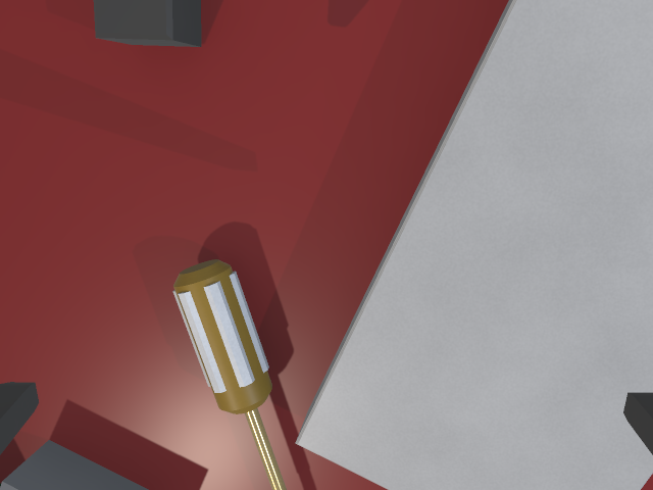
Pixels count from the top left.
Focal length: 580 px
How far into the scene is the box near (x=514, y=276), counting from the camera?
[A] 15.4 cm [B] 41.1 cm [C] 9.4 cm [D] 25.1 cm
A

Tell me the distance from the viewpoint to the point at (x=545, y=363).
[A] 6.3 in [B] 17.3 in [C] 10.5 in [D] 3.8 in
A

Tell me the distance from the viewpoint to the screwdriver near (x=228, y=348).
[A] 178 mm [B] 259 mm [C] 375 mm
A

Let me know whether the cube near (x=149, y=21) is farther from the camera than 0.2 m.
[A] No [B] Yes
A

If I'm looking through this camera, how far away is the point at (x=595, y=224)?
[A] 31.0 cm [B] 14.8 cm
B

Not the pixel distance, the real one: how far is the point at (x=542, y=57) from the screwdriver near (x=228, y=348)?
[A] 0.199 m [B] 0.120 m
B

